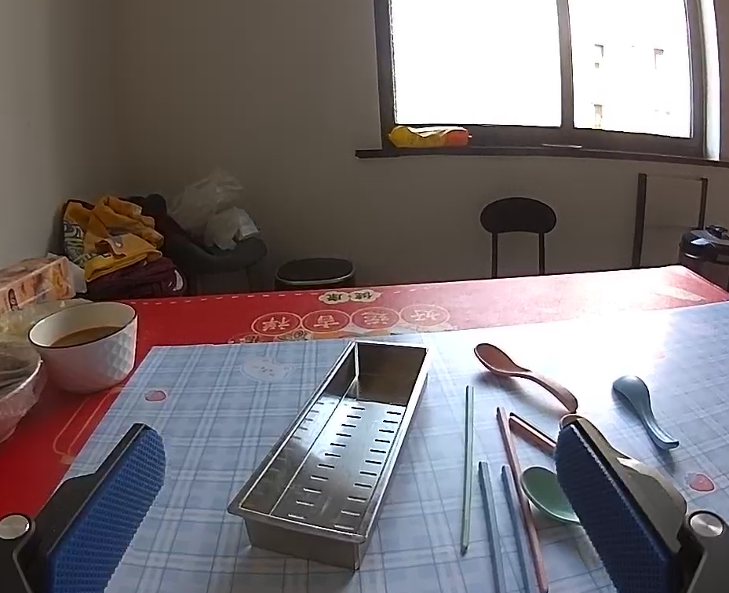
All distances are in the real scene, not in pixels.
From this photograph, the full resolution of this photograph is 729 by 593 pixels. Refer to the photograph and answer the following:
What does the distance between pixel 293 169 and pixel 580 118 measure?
42.45 inches

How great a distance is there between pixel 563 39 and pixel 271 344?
1.574m

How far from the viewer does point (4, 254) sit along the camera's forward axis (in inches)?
31.34

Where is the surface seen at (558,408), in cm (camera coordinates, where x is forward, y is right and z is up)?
(46.0, 19.9, -11.6)

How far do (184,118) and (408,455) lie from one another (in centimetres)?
133.7

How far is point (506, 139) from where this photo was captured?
158.2 centimetres

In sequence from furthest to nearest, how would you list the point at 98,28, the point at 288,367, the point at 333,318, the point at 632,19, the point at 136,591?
the point at 632,19 > the point at 98,28 > the point at 333,318 > the point at 288,367 > the point at 136,591

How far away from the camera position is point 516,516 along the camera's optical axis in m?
0.323

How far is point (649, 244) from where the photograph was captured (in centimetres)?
161.9

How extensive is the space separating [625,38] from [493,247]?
41.47 inches

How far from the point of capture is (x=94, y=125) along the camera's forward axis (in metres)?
1.183

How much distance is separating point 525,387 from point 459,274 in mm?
1116

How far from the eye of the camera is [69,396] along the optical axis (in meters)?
0.500

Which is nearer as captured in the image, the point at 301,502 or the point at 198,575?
the point at 198,575

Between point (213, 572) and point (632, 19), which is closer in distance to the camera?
point (213, 572)

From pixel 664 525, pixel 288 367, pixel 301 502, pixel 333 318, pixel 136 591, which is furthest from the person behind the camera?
pixel 333 318

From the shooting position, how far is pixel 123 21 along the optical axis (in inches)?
49.04

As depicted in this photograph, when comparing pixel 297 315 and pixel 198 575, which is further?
pixel 297 315

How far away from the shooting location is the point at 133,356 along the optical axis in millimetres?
555

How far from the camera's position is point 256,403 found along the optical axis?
1.640ft

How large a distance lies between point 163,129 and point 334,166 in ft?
1.854

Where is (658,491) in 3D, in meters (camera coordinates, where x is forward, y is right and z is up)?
(0.072, 0.055, -0.036)

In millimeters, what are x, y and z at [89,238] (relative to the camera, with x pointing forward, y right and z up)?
(1003, -648, 134)
